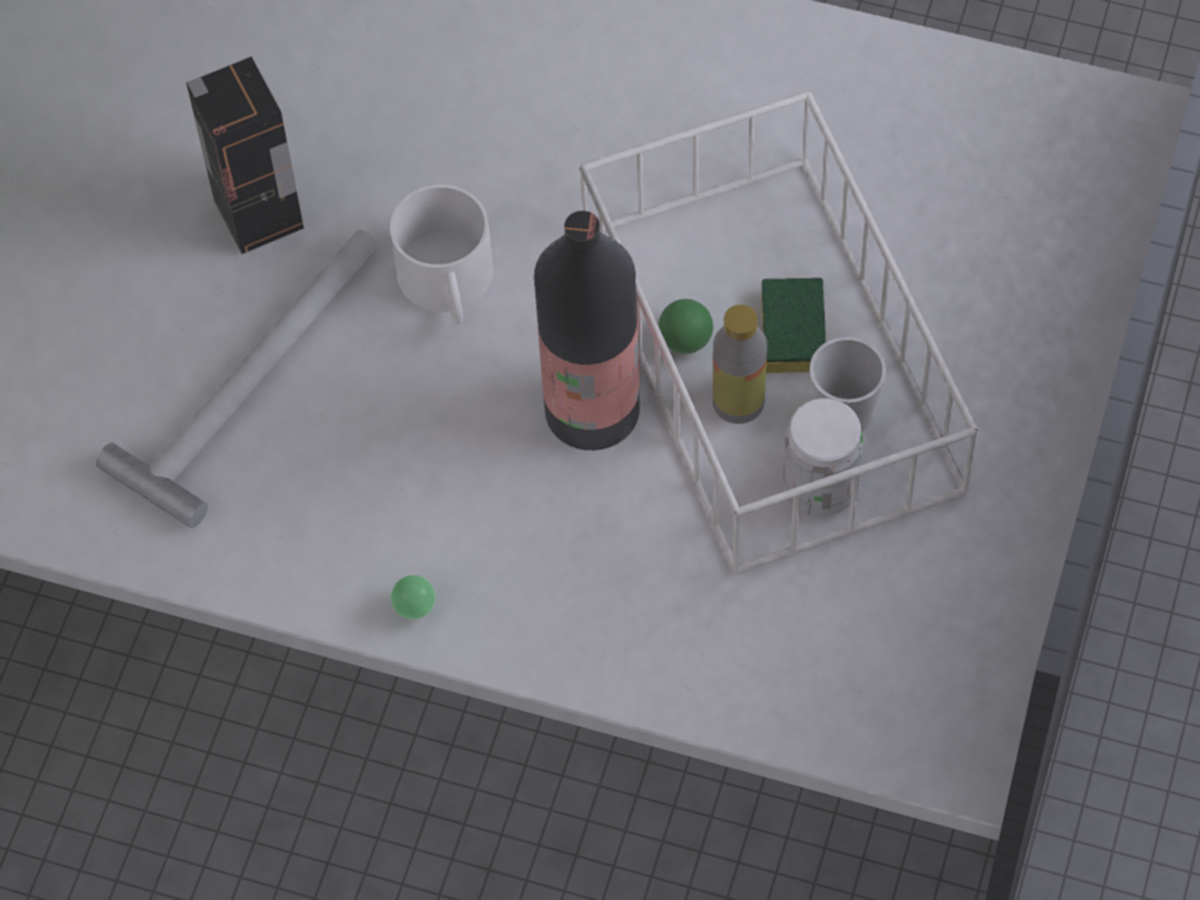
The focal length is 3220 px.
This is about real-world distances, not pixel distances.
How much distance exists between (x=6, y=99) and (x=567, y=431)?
2.232 feet

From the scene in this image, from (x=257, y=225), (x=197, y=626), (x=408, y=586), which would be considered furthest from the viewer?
(x=197, y=626)

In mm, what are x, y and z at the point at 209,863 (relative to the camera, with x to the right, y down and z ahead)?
(-438, 464, 3609)

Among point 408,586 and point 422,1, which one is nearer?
point 408,586

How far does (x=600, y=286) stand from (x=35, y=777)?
1.246 meters

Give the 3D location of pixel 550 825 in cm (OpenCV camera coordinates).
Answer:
(-5.6, 42.2, 362.1)

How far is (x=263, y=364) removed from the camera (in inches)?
117.10

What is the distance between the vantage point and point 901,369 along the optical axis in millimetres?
2973

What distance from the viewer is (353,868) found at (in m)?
3.602

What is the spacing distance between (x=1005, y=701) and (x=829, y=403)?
0.995 ft

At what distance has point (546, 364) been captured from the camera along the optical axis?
285.0 centimetres

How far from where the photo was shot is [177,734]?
12.095ft

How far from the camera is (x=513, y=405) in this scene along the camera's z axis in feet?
9.749

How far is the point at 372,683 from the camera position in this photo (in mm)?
3711

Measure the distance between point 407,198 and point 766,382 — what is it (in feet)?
1.229

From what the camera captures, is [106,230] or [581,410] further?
[106,230]

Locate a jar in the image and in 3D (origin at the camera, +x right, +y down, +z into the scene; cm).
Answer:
(822, 454), at (19.5, 0.4, 281.7)

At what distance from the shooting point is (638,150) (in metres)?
2.964
